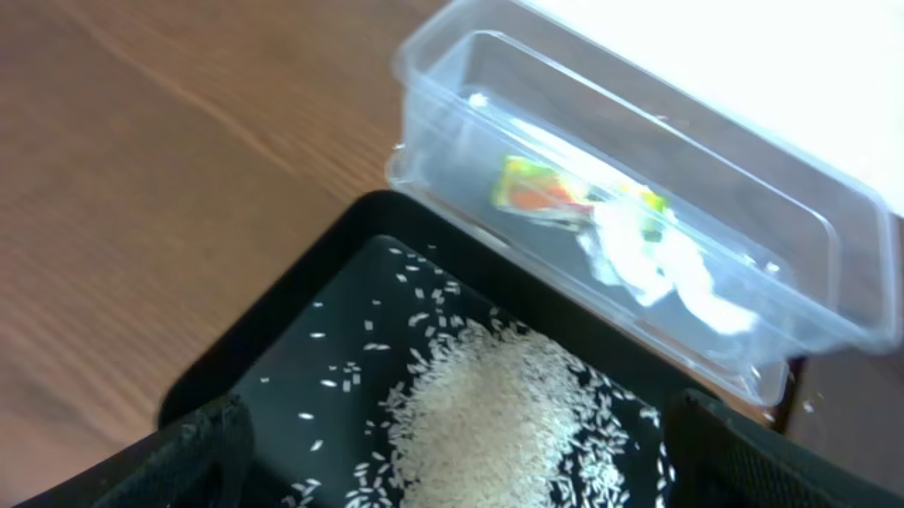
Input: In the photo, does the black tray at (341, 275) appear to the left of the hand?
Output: Yes
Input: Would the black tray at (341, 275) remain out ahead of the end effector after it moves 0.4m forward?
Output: No
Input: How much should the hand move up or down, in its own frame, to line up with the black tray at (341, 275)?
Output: 0.073m down
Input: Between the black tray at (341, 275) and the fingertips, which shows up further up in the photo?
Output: The black tray at (341, 275)
